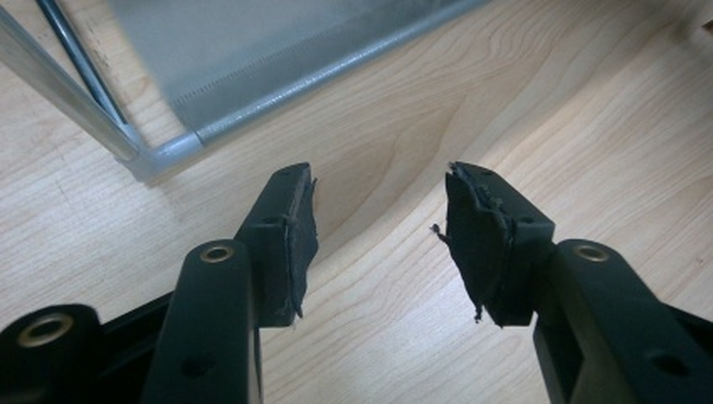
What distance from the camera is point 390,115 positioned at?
215 millimetres

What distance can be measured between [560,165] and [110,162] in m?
0.257

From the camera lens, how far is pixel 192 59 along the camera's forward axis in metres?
0.196

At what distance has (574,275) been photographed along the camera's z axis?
0.220 feet

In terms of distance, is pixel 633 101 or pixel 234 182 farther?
pixel 633 101

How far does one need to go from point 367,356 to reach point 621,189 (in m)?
0.194

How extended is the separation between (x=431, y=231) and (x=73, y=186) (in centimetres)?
18.4

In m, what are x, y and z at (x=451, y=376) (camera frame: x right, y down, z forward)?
(0.051, 0.092, 0.190)

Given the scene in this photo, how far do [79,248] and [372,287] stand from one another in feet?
0.468

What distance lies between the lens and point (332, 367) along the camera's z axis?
18.0cm

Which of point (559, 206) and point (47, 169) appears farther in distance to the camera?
point (559, 206)

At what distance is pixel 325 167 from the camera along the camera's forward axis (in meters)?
0.201

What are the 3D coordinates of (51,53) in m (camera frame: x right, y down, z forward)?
(-0.155, -0.076, 0.184)

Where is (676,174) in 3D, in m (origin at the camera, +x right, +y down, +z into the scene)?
(0.218, -0.018, 0.245)

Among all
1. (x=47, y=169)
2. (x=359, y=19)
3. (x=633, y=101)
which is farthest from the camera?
(x=633, y=101)

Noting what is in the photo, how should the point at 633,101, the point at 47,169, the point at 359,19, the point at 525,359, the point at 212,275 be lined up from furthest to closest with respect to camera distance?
the point at 633,101, the point at 359,19, the point at 525,359, the point at 47,169, the point at 212,275

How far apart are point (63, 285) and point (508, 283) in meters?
0.190

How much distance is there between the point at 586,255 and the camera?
7.3 cm

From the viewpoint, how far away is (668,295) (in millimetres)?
224

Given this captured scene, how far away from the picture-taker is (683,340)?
53mm

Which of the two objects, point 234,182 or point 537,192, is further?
point 537,192

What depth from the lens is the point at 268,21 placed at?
210 mm

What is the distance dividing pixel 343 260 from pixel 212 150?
9.0 centimetres
